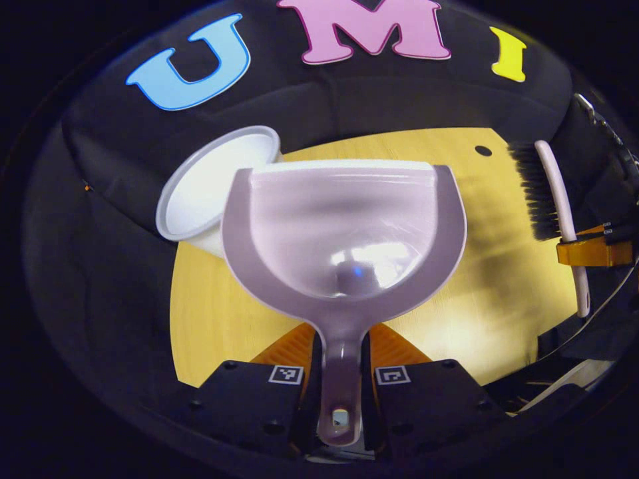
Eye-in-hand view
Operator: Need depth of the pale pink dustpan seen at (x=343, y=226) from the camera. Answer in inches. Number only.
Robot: 6.2
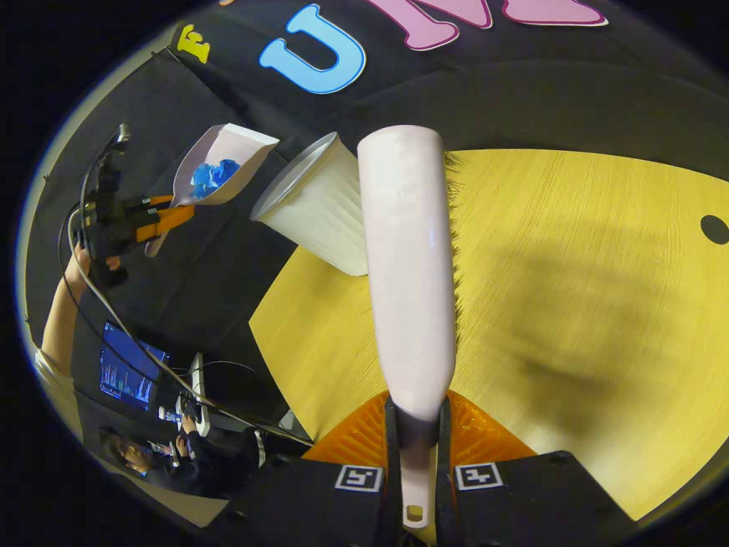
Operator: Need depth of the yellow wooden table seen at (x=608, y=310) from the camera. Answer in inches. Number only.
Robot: 8.2
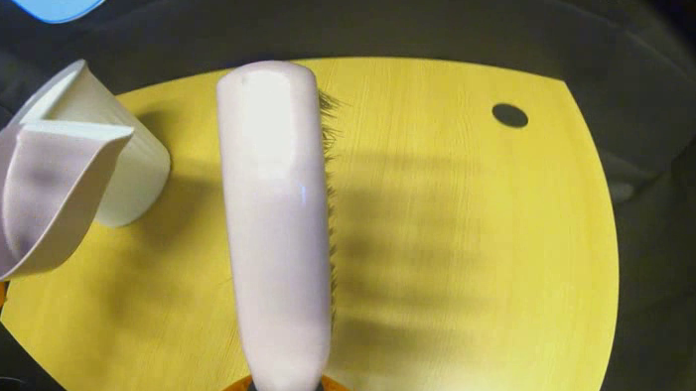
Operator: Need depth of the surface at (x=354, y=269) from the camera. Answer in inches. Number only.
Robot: 13.9
